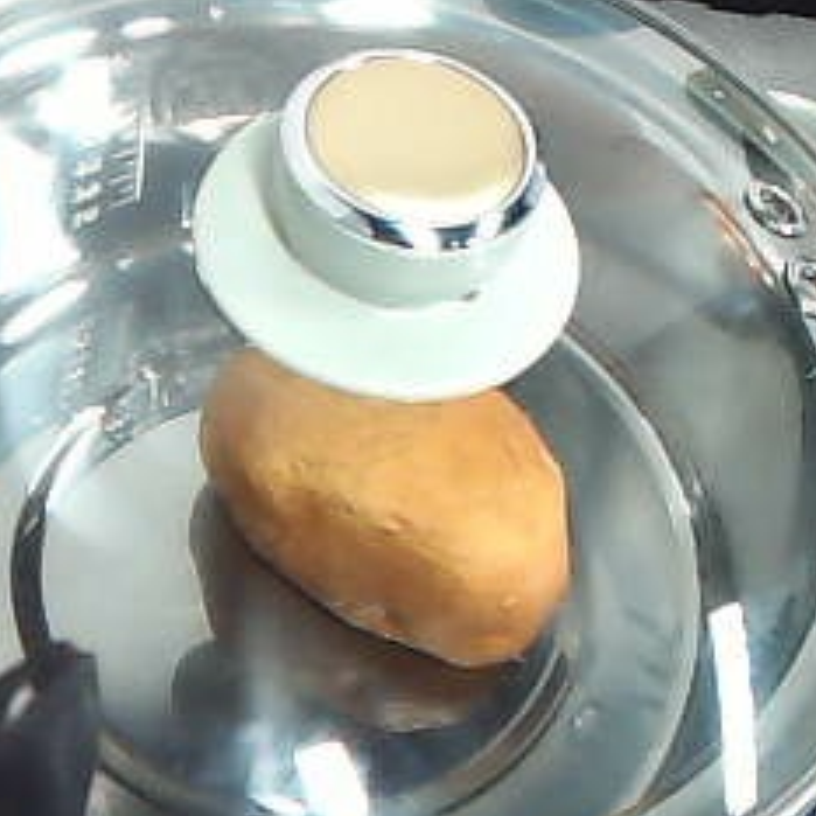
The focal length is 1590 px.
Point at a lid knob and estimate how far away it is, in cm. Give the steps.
Location: (383, 232)
Edge pixels: (278, 115), (526, 363)
Size in pixels = sqrt((526 - 278)**2 + (363 - 115)**2) = 351 px
Physical size ~ 6.2 cm
Distance = focal length * physical size / size in pixels = 1590 * 6.2 / 351 = 28.1 cm
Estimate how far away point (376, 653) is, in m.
0.39
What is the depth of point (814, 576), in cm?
34.0
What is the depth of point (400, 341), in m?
0.28
